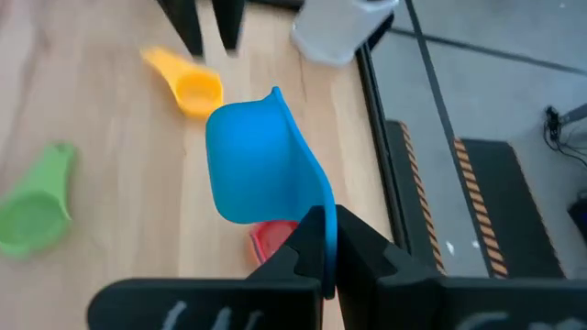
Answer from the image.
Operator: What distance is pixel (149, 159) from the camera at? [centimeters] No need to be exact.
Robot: It's roughly 38 cm from the lens.
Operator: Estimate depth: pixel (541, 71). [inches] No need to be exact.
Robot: Roughly 95 in from the viewpoint.
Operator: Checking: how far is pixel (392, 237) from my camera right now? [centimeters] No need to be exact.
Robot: Maybe 45 cm.
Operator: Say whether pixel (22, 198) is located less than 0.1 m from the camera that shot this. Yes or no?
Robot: no
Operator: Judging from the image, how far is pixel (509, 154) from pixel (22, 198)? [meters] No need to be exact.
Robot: My estimate is 2.30 m.
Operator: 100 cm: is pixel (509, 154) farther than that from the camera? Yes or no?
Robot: yes
